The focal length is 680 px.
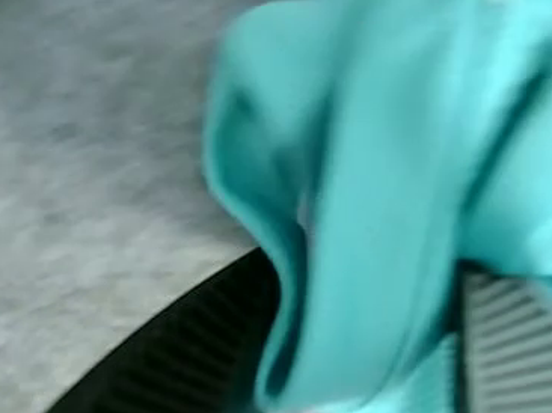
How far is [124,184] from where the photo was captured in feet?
0.612

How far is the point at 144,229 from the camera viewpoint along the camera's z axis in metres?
0.190

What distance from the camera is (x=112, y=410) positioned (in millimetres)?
90

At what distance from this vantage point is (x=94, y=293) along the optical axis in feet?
0.645
